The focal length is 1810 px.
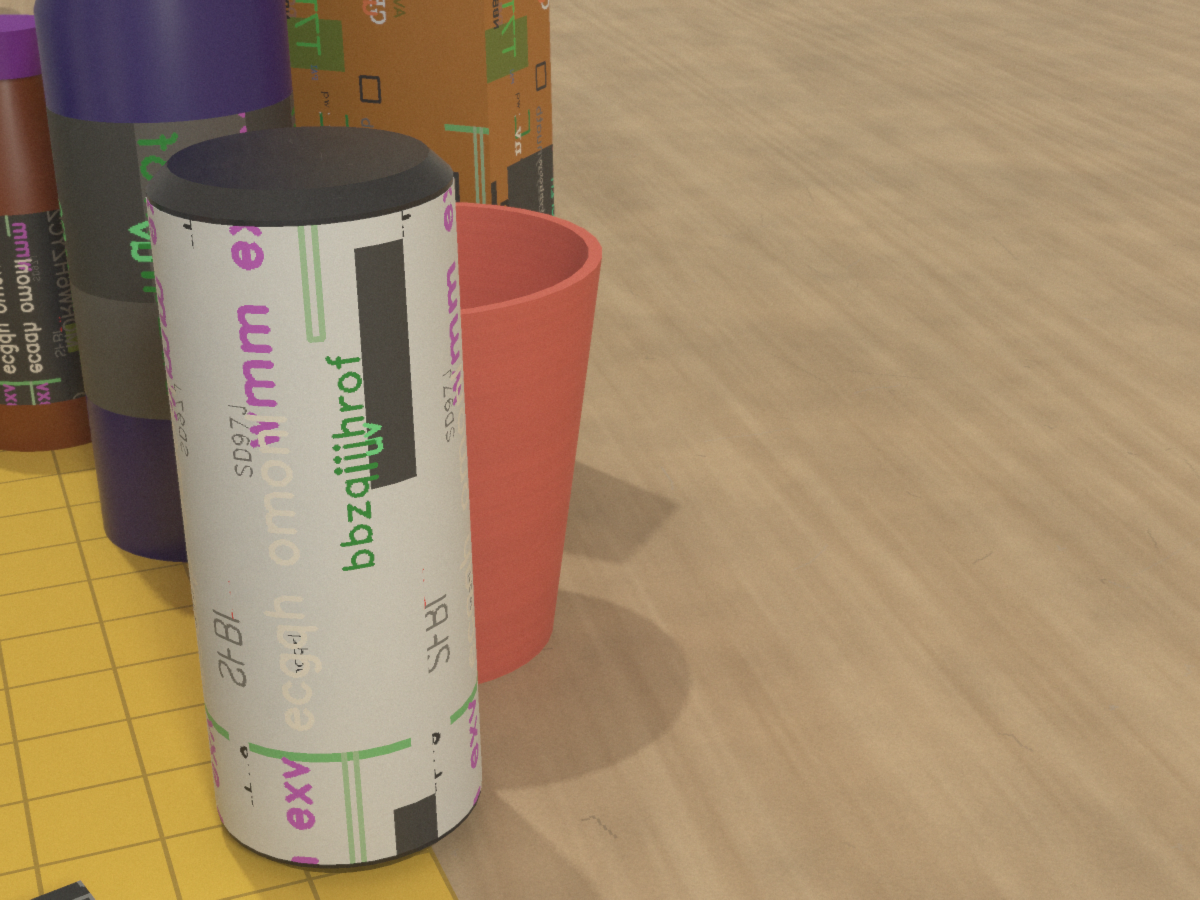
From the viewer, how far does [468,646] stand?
1.129ft

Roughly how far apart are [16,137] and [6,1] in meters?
0.87

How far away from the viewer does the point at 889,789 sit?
14.54 inches

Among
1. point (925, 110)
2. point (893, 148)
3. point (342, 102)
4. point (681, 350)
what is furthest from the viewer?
point (925, 110)

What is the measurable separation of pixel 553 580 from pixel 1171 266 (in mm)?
368

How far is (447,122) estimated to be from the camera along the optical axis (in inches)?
18.22

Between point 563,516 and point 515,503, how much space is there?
0.94 inches

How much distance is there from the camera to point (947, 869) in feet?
1.13

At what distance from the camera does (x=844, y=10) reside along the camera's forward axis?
121.6 centimetres

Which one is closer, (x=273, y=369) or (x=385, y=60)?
(x=273, y=369)

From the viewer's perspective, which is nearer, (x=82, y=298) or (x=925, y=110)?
(x=82, y=298)

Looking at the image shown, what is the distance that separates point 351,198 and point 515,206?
0.19 meters

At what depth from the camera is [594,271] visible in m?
0.39

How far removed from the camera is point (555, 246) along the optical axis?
421mm

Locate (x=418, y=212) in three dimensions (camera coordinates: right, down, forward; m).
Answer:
(-0.030, -0.040, 0.302)

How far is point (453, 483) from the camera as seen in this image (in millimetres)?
327

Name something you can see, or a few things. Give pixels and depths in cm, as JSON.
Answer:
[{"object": "can", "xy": [323, 486], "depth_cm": 30.9}]

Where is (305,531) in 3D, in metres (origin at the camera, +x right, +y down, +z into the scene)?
(-0.051, 0.014, 0.312)
